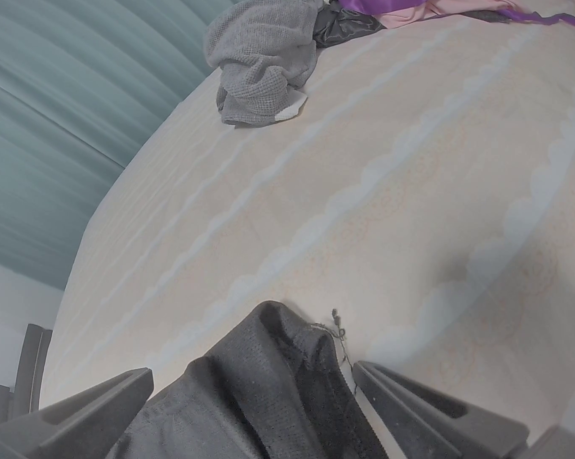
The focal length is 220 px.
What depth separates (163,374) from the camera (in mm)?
128

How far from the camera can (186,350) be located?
0.130 metres

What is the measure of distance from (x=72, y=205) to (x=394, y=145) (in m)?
1.892

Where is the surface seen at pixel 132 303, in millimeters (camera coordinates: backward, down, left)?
(-206, 84, 181)

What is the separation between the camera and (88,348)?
227 millimetres

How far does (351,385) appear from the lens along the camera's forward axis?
0.262 feet

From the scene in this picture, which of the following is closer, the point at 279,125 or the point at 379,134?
the point at 379,134

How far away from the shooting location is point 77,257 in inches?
28.46

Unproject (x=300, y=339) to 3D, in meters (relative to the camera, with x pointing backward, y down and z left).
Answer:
(-0.088, 0.047, -0.007)

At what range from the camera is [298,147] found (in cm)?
18.2

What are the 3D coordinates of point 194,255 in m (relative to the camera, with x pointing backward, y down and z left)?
(-0.183, 0.022, 0.083)

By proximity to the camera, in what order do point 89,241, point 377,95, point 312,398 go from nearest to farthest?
point 312,398
point 377,95
point 89,241

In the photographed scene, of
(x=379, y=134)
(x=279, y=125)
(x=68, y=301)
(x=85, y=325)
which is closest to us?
(x=379, y=134)

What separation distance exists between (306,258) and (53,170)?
5.837 ft

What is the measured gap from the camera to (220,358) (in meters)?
0.097

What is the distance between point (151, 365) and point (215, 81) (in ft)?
2.578

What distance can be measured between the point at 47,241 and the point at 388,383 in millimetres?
2277

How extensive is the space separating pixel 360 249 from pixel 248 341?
7.2 cm

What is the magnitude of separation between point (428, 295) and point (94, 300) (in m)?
0.483

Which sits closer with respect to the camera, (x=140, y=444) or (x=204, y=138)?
(x=140, y=444)

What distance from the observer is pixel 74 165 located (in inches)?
39.51

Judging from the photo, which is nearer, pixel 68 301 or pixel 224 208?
pixel 224 208

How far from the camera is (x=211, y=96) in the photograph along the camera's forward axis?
20.35 inches
